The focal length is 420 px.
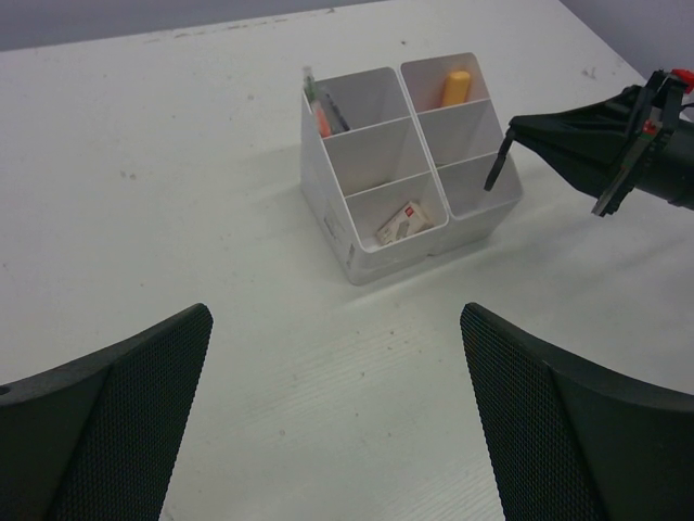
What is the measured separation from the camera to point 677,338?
45.3cm

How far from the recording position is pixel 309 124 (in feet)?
1.229

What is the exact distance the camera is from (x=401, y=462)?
353mm

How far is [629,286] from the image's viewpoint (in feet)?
1.569

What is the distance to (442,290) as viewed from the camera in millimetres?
440

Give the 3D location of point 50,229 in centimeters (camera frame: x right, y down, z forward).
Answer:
(-29.7, -3.3, 40.9)

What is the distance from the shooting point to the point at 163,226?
429 millimetres

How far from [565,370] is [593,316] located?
425 millimetres

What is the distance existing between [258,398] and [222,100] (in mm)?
369

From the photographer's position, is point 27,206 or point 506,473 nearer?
point 506,473

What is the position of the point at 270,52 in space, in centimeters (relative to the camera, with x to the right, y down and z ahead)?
(-11.6, -29.3, 58.4)

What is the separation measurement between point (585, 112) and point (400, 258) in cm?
19.7

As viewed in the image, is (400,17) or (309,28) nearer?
(309,28)

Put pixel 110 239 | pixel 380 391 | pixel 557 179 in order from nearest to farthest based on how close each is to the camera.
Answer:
1. pixel 380 391
2. pixel 110 239
3. pixel 557 179

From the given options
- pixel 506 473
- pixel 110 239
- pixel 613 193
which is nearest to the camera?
pixel 506 473

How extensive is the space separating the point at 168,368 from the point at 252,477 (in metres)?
0.258

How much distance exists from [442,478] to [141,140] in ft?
1.533

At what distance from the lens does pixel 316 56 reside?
0.594m

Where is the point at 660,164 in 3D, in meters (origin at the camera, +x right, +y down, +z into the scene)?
(0.223, -0.072, 0.303)

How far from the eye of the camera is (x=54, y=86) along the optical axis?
49.8 cm

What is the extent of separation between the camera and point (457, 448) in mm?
365

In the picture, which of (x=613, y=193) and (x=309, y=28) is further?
(x=309, y=28)
